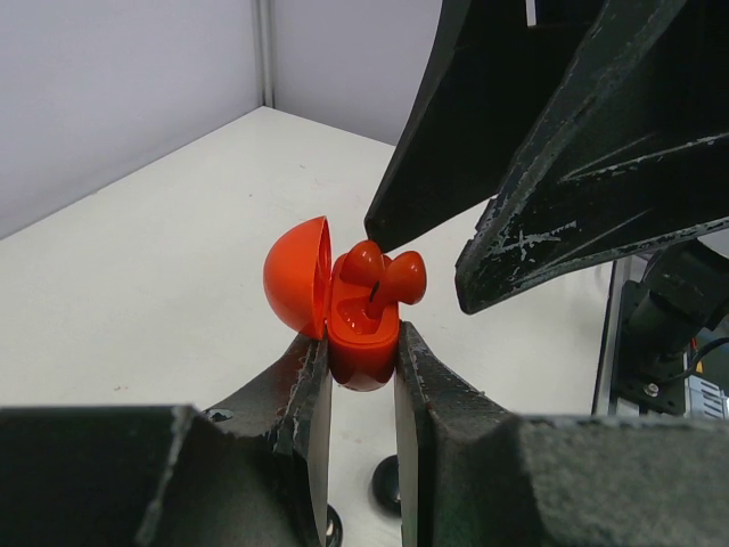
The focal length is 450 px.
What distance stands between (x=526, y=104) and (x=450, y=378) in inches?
4.25

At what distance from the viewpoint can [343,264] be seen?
141 millimetres

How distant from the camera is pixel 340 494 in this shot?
1.194 feet

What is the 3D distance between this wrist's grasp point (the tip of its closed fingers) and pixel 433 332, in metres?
0.363

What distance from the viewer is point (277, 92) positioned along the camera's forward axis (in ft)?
3.046

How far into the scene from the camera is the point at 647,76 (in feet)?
0.335

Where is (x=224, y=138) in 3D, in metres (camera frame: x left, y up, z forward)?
(0.250, 0.249, 0.795)

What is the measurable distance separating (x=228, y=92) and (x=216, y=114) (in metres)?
0.048

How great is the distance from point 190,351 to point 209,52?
57.0cm

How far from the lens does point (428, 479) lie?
0.056 meters

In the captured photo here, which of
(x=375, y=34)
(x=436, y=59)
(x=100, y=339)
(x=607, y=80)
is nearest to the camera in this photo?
(x=607, y=80)

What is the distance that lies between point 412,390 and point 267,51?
937mm

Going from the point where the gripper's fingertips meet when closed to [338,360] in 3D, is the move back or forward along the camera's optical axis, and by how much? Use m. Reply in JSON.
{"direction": "back", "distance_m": 0.027}

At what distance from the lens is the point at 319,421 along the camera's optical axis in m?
0.093

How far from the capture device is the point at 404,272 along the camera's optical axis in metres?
0.125

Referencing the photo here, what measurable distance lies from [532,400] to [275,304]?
396 mm

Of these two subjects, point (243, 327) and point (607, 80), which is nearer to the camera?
point (607, 80)

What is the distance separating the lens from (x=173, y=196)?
0.652 metres

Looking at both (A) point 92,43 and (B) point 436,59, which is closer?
(B) point 436,59

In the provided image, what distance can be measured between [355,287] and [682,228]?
8.9 cm

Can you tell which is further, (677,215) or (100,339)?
(100,339)

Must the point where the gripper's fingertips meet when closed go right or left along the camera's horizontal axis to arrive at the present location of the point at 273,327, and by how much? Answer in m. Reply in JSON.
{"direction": "left", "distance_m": 0.099}

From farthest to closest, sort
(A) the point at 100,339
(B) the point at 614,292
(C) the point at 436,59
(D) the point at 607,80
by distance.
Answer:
(B) the point at 614,292 > (A) the point at 100,339 > (C) the point at 436,59 > (D) the point at 607,80

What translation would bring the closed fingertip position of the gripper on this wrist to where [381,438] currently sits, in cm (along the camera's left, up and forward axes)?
(-1.4, -12.7, 25.4)

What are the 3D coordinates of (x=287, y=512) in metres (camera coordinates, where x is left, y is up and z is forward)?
(0.011, -0.035, 0.065)

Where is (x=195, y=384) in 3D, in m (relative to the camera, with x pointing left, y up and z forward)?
(0.163, -0.102, 0.427)

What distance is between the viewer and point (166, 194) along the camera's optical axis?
652 millimetres
